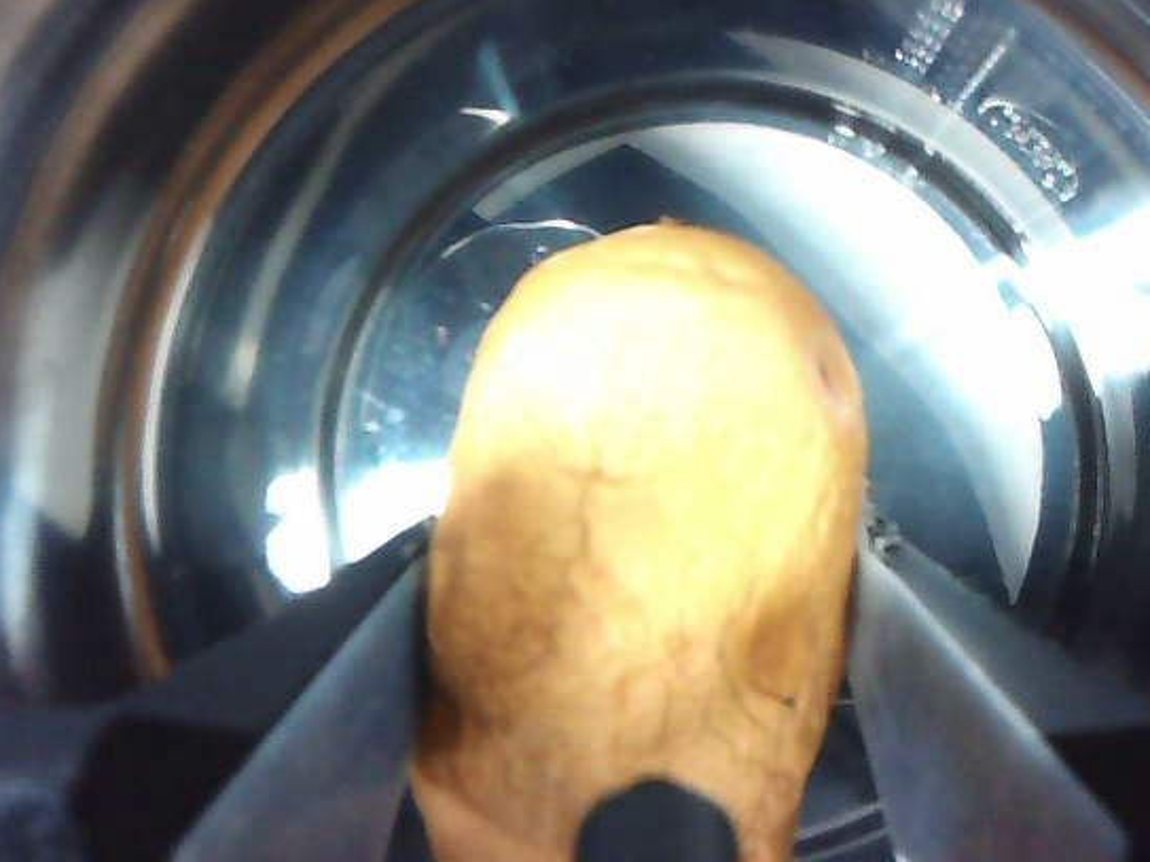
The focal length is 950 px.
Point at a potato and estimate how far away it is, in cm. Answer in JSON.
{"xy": [647, 539], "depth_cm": 10.9}
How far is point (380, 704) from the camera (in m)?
0.11
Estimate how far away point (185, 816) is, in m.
0.08
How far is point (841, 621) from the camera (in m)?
0.12
